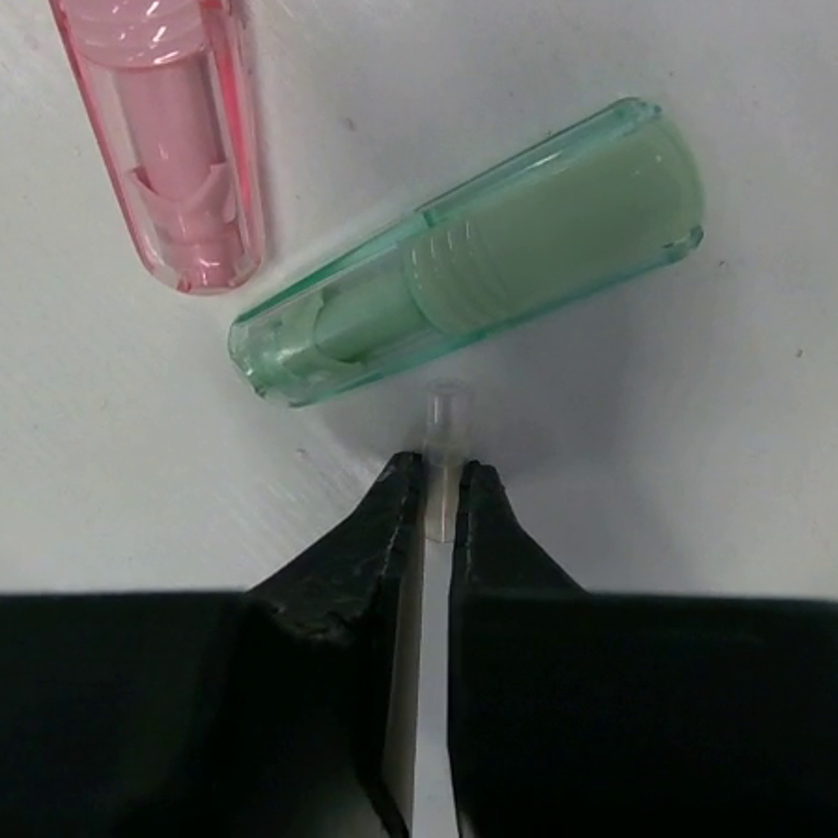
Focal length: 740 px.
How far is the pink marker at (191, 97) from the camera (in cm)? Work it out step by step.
True span ~ 2.6 cm
Edges: (92, 128), (253, 78)
Span in the image = sqrt((253 - 92)**2 + (128 - 78)**2) = 169 px
Distance = focal length * true span / span in the image = 740 * 2.6 / 169 = 11.4 cm
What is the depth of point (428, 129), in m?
0.121
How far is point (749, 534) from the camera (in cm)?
16.0
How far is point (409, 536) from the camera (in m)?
0.102
